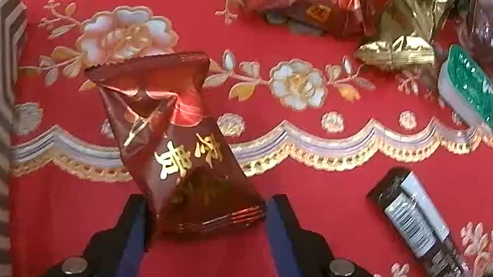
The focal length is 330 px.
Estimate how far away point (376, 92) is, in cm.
16.5
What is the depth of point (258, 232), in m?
0.129
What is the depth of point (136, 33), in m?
0.159
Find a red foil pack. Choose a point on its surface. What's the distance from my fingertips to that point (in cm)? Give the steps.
Where the fingertips would meet: pixel (204, 207), depth ~ 13.1 cm
Red foil pack: pixel (175, 150), depth ~ 10.8 cm
Forward = object depth - fingertip depth = 10.8 - 13.1 = -2.3 cm
Right of the fingertips ~ -1.0 cm
Down from the fingertips ~ -2.5 cm
Straight-line distance = sqrt(forward**2 + right**2 + down**2) = sqrt((-2.3)**2 + (-1.0)**2 + (-2.5)**2) = 3.5 cm
